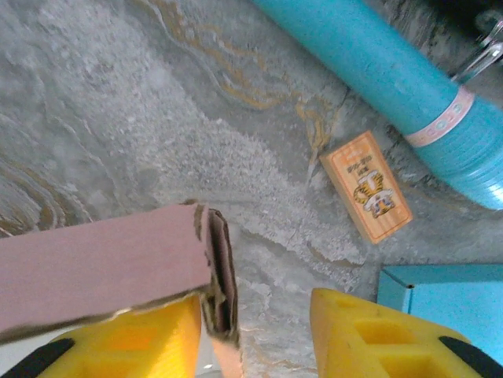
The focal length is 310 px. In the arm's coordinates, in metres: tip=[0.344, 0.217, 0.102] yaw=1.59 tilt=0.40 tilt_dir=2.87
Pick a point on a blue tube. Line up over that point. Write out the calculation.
Blue tube: pixel (343, 31)
Going straight down, the gripper lands at: (237, 241)
Gap right in the picture ≈ 0.051 m
Gap up in the picture ≈ 0.107 m
Picture right, in the arm's axes = (cos(yaw), sin(yaw)) = (cos(1.59), sin(1.59)) = (-0.019, 1.000)
Picture up, in the arm's axes = (-sin(yaw), cos(yaw)) = (-1.000, -0.019)
Move = gap right × picture right + gap up × picture up = 0.051 × (-0.019, 1.000) + 0.107 × (-1.000, -0.019) = (-0.108, 0.049) m
Target = tip + move = (0.344, 0.217) + (-0.108, 0.049) = (0.236, 0.266) m
Distance to move = √((-0.108)² + 0.049²) = 0.119 m
Lined up before moving (within 0.02 m)? 0.119 ≥ 0.02, so no
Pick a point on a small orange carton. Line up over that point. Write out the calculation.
Small orange carton: pixel (358, 171)
Going straight down, the gripper lands at: (237, 241)
Gap right in the picture ≈ 0.069 m
Gap up in the picture ≈ 0.040 m
Picture right, in the arm's axes = (cos(yaw), sin(yaw)) = (cos(1.59), sin(1.59)) = (-0.019, 1.000)
Picture up, in the arm's axes = (-sin(yaw), cos(yaw)) = (-1.000, -0.019)
Move = gap right × picture right + gap up × picture up = 0.069 × (-0.019, 1.000) + 0.040 × (-1.000, -0.019) = (-0.041, 0.068) m
Target = tip + move = (0.344, 0.217) + (-0.041, 0.068) = (0.303, 0.285) m
Distance to move = √((-0.041)² + 0.068²) = 0.079 m
Lined up before moving (within 0.02 m)? 0.079 ≥ 0.02, so no
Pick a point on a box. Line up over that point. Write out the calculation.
Box: pixel (458, 297)
Going straight down, the gripper lands at: (237, 241)
Gap right in the picture ≈ 0.121 m
Gap up in the picture ≈ -0.032 m
Picture right, in the arm's axes = (cos(yaw), sin(yaw)) = (cos(1.59), sin(1.59)) = (-0.019, 1.000)
Picture up, in the arm's axes = (-sin(yaw), cos(yaw)) = (-1.000, -0.019)
Move = gap right × picture right + gap up × picture up = 0.121 × (-0.019, 1.000) + (-0.032) × (-1.000, -0.019) = (0.030, 0.122) m
Target = tip + move = (0.344, 0.217) + (0.030, 0.122) = (0.374, 0.339) m
Distance to move = √(0.030² + 0.122²) = 0.126 m
Lined up before moving (within 0.02 m)? 0.126 ≥ 0.02, so no
